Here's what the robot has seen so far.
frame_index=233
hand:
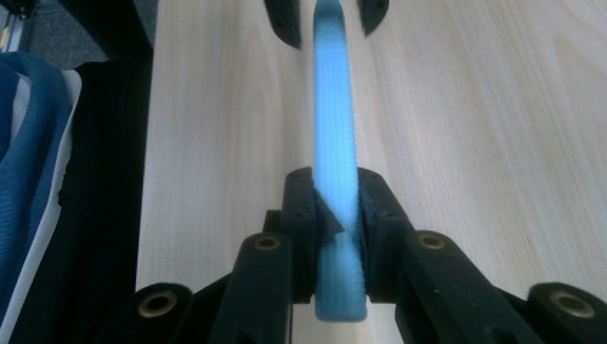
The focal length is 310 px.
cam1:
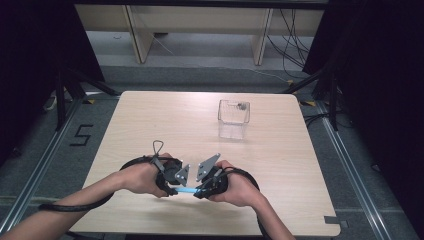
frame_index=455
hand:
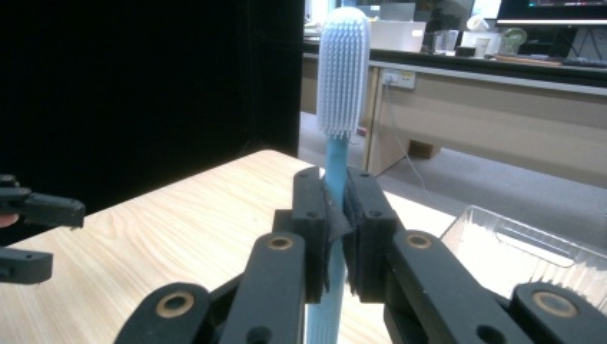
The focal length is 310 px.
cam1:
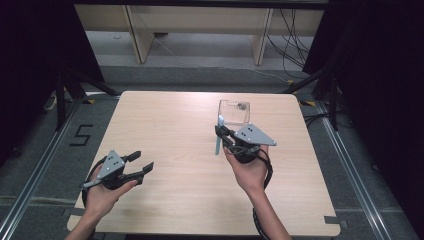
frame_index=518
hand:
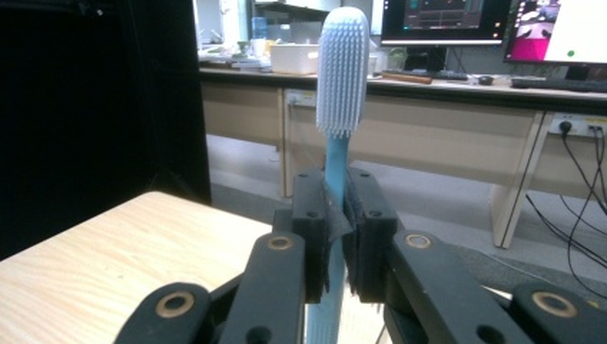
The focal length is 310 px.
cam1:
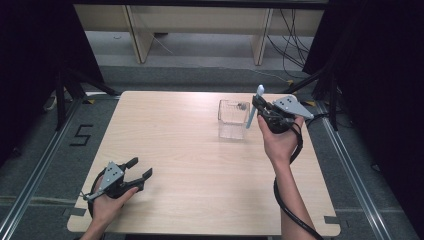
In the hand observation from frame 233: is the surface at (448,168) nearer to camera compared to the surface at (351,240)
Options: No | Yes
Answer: No
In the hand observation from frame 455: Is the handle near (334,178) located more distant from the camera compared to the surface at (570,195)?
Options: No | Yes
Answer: No
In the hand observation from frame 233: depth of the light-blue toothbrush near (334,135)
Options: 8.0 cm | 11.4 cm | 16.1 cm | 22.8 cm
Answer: 8.0 cm
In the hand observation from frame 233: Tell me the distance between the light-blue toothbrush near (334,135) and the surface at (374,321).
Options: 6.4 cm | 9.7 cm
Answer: 9.7 cm
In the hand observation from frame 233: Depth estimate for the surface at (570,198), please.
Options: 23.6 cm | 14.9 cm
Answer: 14.9 cm
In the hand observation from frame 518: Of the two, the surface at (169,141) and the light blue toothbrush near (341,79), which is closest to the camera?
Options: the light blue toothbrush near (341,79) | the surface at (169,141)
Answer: the light blue toothbrush near (341,79)
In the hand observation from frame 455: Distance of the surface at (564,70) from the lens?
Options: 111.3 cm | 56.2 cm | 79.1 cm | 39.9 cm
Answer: 79.1 cm
